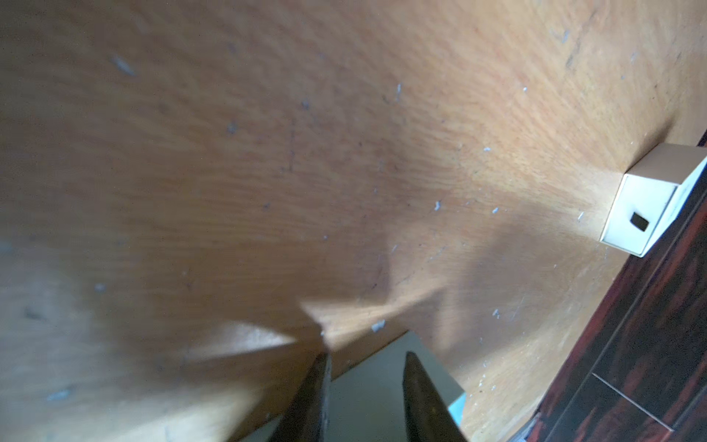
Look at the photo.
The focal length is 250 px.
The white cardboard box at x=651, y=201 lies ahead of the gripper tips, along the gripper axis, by 15.6 cm.
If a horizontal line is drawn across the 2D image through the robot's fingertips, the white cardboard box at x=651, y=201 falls above it.
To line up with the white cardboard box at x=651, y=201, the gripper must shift right.
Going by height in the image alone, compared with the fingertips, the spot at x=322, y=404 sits lower.
